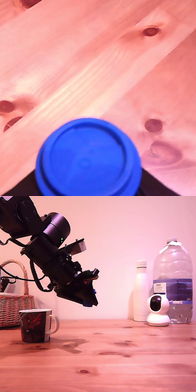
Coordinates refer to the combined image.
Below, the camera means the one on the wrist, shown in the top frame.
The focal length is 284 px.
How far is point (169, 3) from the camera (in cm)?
30.8
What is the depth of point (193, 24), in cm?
29.5
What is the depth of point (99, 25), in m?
0.291
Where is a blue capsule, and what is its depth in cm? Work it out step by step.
Pixel: (88, 169)
Opposite edges: (36, 168), (141, 168)
Size in the image = 141 - 36 = 105 px
Real size: about 3.2 cm
Distance from the camera = focal length * real size / size in the image = 284 * 3.2 / 105 = 8.7 cm
